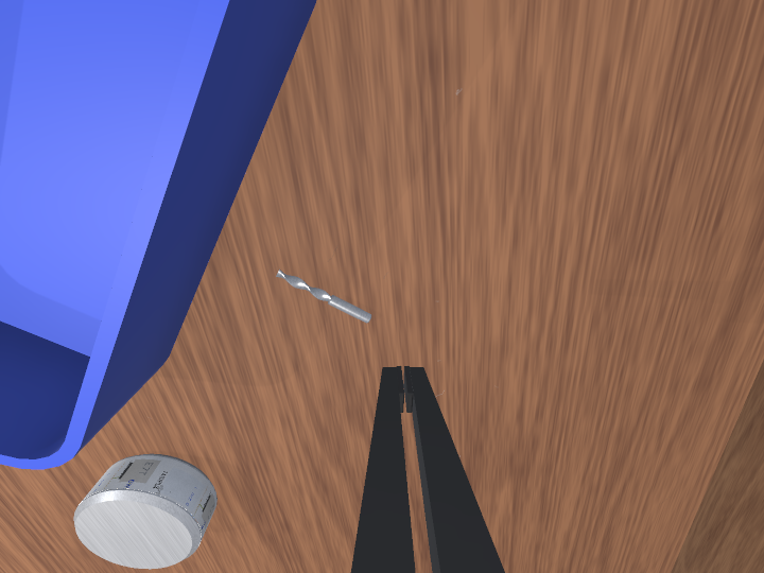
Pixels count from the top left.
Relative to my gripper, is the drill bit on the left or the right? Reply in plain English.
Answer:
Left, as far as I can tell.
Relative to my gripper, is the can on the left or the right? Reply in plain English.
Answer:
Left, as far as I can tell.
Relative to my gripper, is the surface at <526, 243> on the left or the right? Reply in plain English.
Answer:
Right, as far as I can tell.
